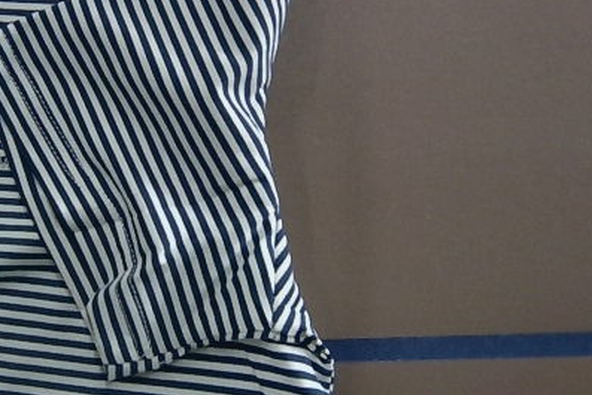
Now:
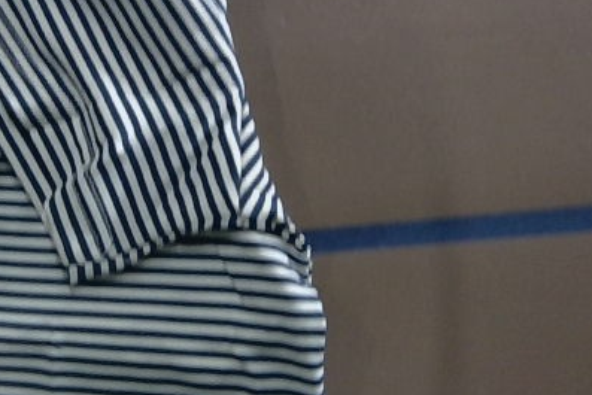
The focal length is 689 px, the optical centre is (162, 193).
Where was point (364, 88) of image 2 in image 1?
[389, 210]
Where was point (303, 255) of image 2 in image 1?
[327, 365]
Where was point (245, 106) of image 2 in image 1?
[279, 224]
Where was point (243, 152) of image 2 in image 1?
[277, 268]
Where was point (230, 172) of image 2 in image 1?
[264, 286]
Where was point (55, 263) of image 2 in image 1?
[94, 357]
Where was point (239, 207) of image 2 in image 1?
[272, 322]
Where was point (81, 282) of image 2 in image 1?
[118, 379]
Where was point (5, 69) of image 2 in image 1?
[53, 171]
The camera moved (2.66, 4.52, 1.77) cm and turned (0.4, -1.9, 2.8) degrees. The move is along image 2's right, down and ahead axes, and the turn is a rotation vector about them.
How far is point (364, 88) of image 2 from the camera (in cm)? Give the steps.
Same point in image 1: (389, 210)
Lens distortion: small
With the camera's turn undone = (389, 210) rotated by (-0.4, 1.9, -2.8) degrees = (415, 203)
Disparity in y = 203 - 88 = 115 px
Pixels from centre = 203 - 193 = 10 px
Depth = (focal length * move down - pixels from centre * move ahead) / disparity = (689 * 4.52 - 10 * 1.77) / 115 = (3114.28 - 17.7) / 115 = 3096.58 / 115 = 26.9 cm
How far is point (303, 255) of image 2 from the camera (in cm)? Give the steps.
Same point in image 1: (327, 365)
Lens distortion: small
With the camera's turn undone = (327, 365) rotated by (-0.4, 1.9, -2.8) degrees = (360, 363)
Disparity in y = 363 - 255 = 108 px
Pixels from centre = 363 - 193 = 170 px
Depth = (focal length * move down - pixels from centre * move ahead) / disparity = (689 * 4.52 - 170 * 1.77) / 108 = (3114.28 - 300.9) / 108 = 2813.38 / 108 = 26.0 cm
